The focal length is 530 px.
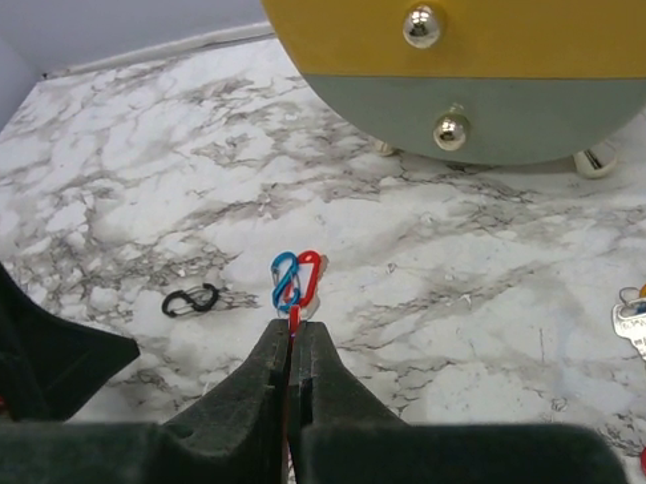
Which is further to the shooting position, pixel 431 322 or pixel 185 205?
pixel 185 205

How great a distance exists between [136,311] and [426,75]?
297 millimetres

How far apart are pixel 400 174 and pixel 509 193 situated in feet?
0.279

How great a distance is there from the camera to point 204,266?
43.6cm

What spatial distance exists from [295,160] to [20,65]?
0.612m

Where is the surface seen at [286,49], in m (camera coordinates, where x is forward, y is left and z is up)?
(0.350, 0.024, 0.126)

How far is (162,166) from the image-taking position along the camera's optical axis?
54.2cm

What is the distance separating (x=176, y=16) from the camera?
675 mm

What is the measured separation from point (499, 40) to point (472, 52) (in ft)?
0.053

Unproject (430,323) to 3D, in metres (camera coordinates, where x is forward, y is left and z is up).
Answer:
(0.327, -0.067, -0.051)

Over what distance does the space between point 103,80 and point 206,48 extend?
168mm

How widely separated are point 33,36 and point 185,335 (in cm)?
62.6

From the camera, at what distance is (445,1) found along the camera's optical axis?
26.5cm

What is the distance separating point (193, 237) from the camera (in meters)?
0.461

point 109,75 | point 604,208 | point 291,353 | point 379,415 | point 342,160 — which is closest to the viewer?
point 379,415

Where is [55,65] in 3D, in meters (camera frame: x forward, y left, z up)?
(0.826, 0.421, 0.277)

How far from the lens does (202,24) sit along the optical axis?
675 mm

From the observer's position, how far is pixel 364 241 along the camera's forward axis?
1.262 feet

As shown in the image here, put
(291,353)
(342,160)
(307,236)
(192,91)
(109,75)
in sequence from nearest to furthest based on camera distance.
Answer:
(291,353) < (307,236) < (342,160) < (192,91) < (109,75)

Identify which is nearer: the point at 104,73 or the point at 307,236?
the point at 307,236

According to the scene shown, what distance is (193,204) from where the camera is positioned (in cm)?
48.7

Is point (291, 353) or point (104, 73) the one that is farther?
point (104, 73)

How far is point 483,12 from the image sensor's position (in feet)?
0.856
